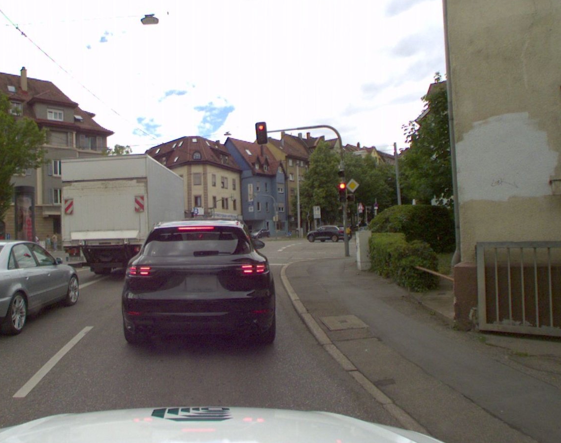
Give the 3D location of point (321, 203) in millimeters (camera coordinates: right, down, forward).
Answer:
(4575, -2389, 65320)

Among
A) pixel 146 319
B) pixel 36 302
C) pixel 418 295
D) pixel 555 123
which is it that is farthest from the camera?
pixel 418 295

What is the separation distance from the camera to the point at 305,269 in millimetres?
14762

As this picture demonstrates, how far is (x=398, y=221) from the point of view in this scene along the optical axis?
1649cm

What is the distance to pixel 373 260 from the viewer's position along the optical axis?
13012 mm

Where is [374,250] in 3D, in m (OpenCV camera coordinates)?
(2.12, 0.69, 12.35)

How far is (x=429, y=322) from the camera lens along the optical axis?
23.2 ft

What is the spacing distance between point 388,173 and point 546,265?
74.1 m

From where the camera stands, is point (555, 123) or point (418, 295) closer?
point (555, 123)

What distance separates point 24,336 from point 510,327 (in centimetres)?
638

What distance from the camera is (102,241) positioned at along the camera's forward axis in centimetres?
1274

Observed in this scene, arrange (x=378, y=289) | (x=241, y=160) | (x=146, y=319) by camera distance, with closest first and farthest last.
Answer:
(x=146, y=319)
(x=378, y=289)
(x=241, y=160)

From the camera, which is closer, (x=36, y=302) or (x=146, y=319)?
(x=146, y=319)

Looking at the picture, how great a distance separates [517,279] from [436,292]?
90.5 inches

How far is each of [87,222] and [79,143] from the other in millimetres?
45405

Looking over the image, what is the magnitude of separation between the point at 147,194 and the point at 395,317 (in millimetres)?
7918

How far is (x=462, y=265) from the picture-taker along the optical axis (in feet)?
22.5

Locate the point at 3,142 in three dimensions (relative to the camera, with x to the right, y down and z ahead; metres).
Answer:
(-15.92, -4.48, 24.78)

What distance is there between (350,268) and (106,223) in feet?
22.8

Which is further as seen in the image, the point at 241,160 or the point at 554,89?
the point at 241,160

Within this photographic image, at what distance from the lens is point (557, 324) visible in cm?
647

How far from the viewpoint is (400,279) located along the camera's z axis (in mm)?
9988

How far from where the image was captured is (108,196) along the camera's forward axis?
501 inches
